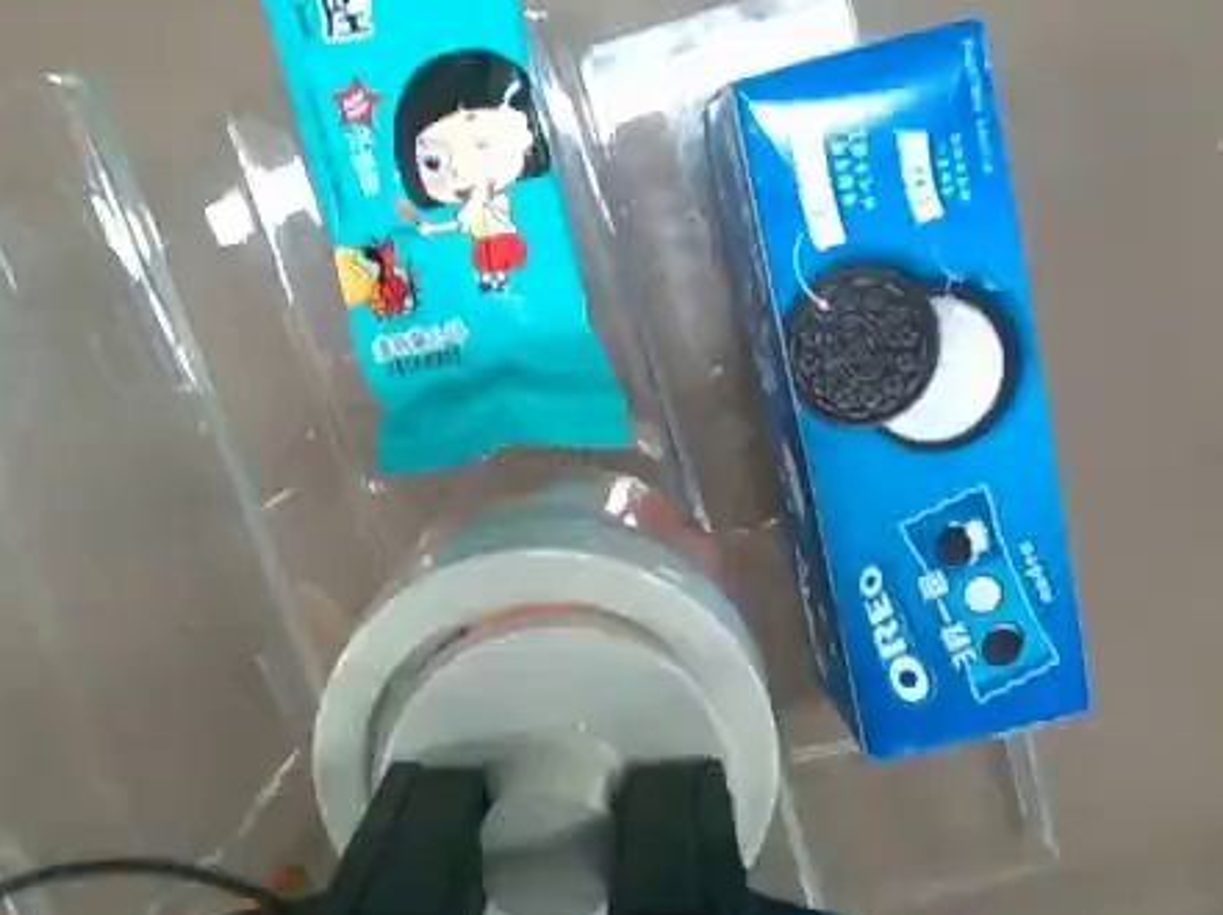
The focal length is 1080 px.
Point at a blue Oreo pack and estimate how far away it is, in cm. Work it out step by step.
Pixel: (858, 162)
Opposite edges: (840, 55), (959, 738)
Span in pixels = sqrt((959 - 840)^2 + (738 - 55)^2) = 693 px
Physical span ≈ 17.2 cm
Distance from the camera = focal length * physical span / span in pixels = 1080 * 17.2 / 693 = 26.8 cm
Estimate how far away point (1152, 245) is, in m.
0.341
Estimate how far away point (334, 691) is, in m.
0.180
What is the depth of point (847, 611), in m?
0.271
